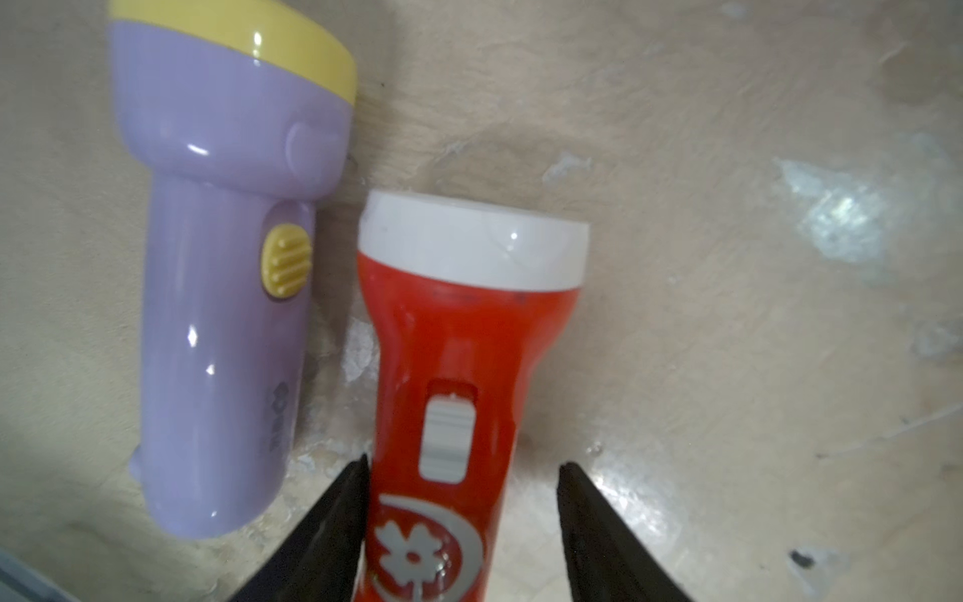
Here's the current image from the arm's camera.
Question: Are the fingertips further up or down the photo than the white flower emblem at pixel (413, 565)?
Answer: Up

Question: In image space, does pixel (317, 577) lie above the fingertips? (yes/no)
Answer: No

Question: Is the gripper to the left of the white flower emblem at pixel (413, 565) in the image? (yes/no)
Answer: No

